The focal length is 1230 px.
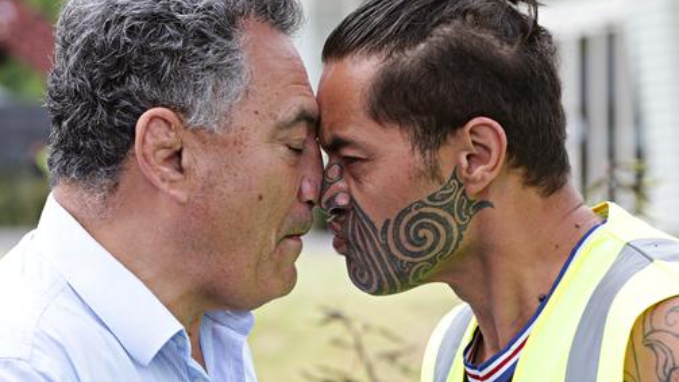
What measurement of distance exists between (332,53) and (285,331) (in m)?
5.87

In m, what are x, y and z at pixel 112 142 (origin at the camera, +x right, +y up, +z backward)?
(-0.46, 0.10, -2.52)

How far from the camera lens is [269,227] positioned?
2696 mm

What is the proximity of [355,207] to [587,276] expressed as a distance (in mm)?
585

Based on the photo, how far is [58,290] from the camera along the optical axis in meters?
2.44

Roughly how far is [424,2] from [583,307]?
2.53ft

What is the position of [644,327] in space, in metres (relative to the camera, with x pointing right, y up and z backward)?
(0.59, -0.26, -2.39)

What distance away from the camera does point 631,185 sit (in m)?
4.62

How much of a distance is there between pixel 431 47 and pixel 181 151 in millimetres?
600

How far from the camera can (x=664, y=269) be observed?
2.44 m

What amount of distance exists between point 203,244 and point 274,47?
0.46 metres

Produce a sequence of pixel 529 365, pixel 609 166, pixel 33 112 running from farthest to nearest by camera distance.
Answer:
pixel 33 112, pixel 609 166, pixel 529 365

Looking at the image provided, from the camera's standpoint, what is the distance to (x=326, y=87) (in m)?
2.84

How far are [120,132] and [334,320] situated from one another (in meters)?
2.13

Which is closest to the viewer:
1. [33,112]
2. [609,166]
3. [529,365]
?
[529,365]

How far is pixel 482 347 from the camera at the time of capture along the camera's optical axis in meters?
2.94

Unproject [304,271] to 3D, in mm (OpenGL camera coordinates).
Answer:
(-328, -757, -11547)

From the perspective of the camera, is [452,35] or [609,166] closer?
[452,35]

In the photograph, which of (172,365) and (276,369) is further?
(276,369)

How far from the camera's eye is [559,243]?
2.70 meters

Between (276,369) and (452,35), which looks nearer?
(452,35)

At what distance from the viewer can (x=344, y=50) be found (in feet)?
9.32

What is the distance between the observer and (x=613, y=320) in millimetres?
2406
